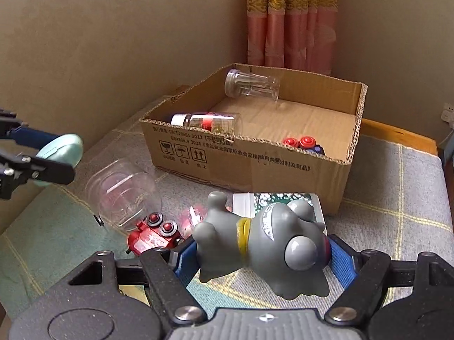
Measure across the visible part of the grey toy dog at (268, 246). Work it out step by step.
True size ~ 6.2 cm
Opposite edges: (194, 239), (330, 253)
Size in pixels = sqrt((330 - 194)**2 + (253 - 239)**2) = 137 px
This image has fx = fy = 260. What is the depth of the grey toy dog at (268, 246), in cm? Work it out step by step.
Distance from the camera = focal length * true size / size in pixels = 260 * 6.2 / 137 = 11.8 cm
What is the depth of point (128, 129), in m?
0.413
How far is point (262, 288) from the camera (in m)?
0.220
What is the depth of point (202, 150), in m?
0.282
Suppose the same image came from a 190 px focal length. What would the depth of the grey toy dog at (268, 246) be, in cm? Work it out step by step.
Distance from the camera = focal length * true size / size in pixels = 190 * 6.2 / 137 = 8.6 cm
